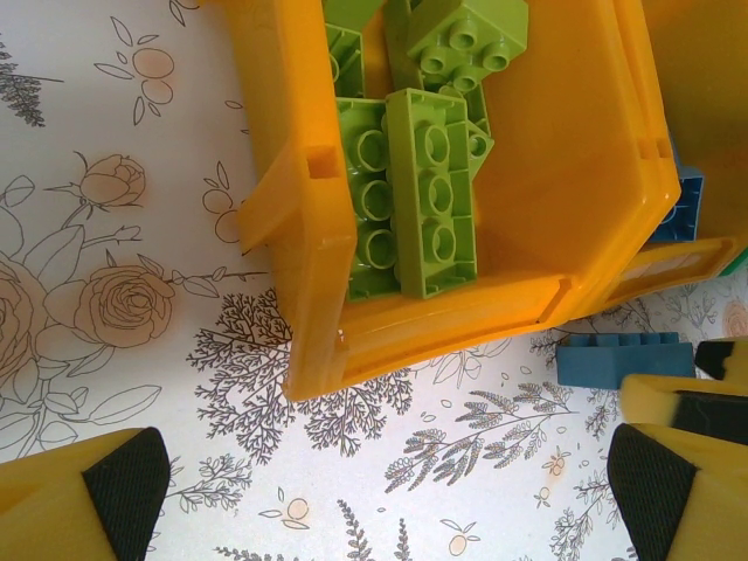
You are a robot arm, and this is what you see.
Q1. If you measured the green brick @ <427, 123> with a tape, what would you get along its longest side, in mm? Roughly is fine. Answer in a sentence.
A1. The longest measurement of the green brick @ <427, 123> is around 63 millimetres.

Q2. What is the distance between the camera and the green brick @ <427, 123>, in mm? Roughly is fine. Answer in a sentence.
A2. From where the picture was taken, the green brick @ <427, 123> is about 150 millimetres away.

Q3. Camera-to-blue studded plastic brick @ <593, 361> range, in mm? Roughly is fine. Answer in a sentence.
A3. The depth of the blue studded plastic brick @ <593, 361> is 209 millimetres.

